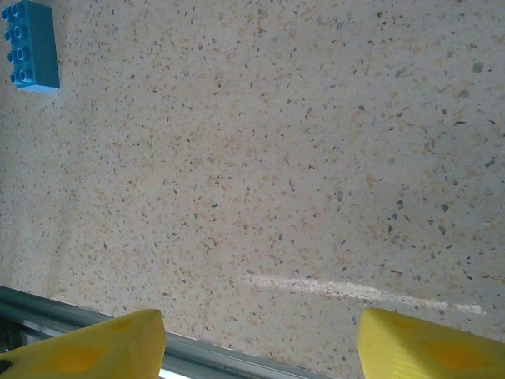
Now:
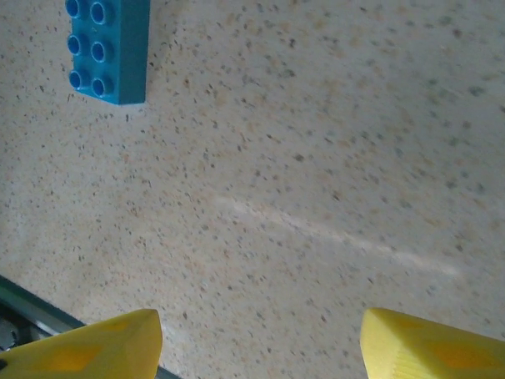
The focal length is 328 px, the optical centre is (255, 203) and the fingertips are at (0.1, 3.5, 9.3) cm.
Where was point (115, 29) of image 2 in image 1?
[28, 39]
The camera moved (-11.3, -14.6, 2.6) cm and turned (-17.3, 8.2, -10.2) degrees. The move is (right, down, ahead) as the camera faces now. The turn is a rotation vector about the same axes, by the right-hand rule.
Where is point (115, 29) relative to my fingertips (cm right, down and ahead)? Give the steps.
Match in image 1: (28, 39)
Lens distortion: small
Corrected for the turn = (28, 39) rotated by (17.3, -8.2, 10.2) degrees = (-74, -217)
Parallax in y = -217 - 29 = -246 px
Pixels from centre = -217 - 203 = -420 px
Depth = (focal length * move down - pixels from centre * move ahead) / parallax = (328 * (-14.6) - (-420) * 2.6) / (-246) = (-4788.8 - (-1092)) / (-246) = -3696.8 / (-246) = 15.0 cm
Right of the camera ≈ -6.5 cm
Down from the camera ≈ -8.1 cm
Offset = (right, down, depth) - fingertips = (-6.5, -8.1, 15.0) - (0.1, 3.5, 9.3) = (-6.6, -11.6, 5.7) cm
Between the fingers? no
